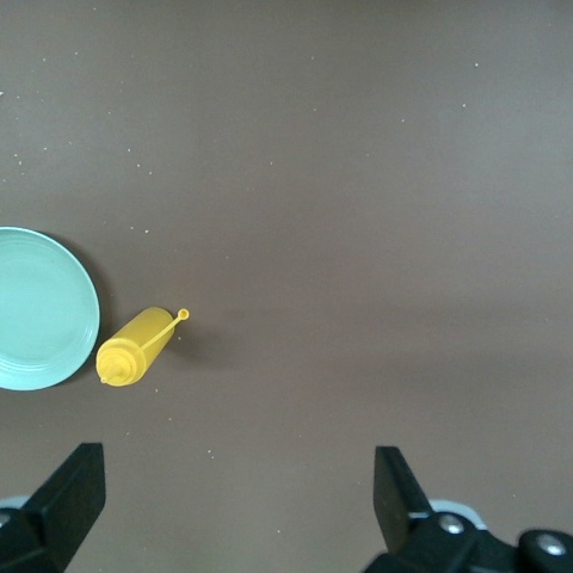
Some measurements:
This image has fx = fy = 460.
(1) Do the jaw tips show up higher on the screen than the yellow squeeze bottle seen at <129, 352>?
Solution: no
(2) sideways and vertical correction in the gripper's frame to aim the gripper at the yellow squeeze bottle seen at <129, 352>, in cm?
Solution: 12.0 left, 2.9 down
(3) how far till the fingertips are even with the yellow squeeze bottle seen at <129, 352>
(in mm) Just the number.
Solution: 260
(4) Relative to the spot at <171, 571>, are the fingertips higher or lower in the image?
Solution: higher
